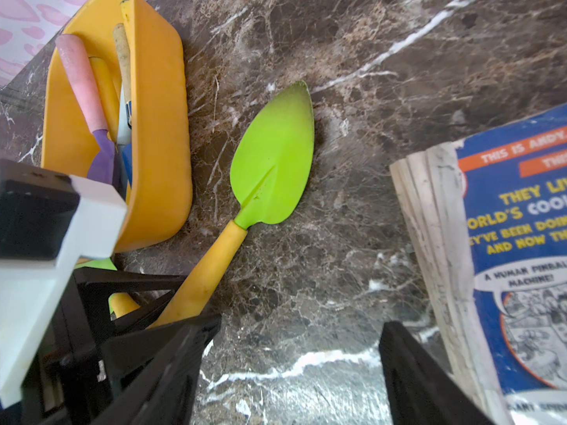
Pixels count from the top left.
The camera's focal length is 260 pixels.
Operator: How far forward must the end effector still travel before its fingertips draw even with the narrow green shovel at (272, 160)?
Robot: The remaining forward travel before the fingers are even with the narrow green shovel at (272, 160) is 12.5 cm.
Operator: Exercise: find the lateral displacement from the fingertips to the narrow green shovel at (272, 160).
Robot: To line the gripper up with the narrow green shovel at (272, 160), it needs to move 1.2 cm left.
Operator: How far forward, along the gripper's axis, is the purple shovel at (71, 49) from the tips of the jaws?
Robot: Ignoring sideways offset, the purple shovel at (71, 49) is ahead of the fingertips along the gripper's axis by 24.9 cm.
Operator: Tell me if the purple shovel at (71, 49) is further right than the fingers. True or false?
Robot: false
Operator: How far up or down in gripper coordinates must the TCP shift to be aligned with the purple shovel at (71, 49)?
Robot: The up/down offset of the purple shovel at (71, 49) from the tool axis, in gripper coordinates, is 8.9 cm up.
